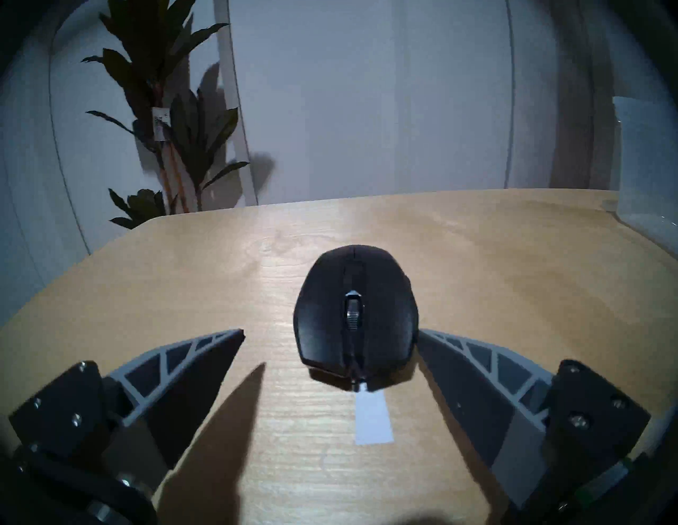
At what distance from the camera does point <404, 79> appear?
106.7 centimeters
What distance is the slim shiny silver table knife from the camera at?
not found
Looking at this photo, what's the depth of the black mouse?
11.6 centimeters
